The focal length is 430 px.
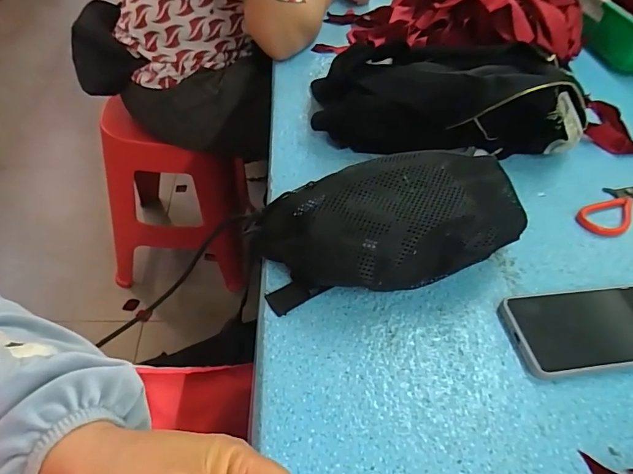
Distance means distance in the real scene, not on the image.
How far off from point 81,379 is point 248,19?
1.885 ft

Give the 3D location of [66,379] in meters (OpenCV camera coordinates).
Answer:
(-0.131, 0.075, 0.225)

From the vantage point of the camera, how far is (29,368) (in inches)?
9.28

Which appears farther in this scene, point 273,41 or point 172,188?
point 172,188

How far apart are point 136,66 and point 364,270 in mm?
639

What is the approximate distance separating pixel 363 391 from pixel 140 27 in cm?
69.8

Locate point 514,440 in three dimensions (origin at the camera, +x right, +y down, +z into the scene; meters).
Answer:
(0.149, 0.153, 0.321)

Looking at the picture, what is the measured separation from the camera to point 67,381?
225 mm

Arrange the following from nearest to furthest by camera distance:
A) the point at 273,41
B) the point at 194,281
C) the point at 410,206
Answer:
the point at 410,206
the point at 273,41
the point at 194,281

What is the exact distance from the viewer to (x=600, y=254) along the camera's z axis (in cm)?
45.8

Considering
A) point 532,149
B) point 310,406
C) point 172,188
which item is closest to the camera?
point 310,406

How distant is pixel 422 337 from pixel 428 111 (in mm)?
277

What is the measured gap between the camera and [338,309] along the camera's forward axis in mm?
382

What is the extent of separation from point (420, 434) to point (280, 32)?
563mm

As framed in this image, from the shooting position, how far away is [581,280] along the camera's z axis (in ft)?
1.41

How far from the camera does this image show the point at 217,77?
76.4 centimetres

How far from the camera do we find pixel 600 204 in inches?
20.18

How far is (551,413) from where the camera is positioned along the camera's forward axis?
33.8 cm

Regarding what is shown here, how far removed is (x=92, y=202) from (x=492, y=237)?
1.51m

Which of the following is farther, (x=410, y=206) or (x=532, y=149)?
(x=532, y=149)

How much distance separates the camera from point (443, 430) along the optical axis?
0.32m

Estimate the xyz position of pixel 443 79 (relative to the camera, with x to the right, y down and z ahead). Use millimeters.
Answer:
(146, -182, 495)

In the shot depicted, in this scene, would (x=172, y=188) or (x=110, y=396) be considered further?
(x=172, y=188)
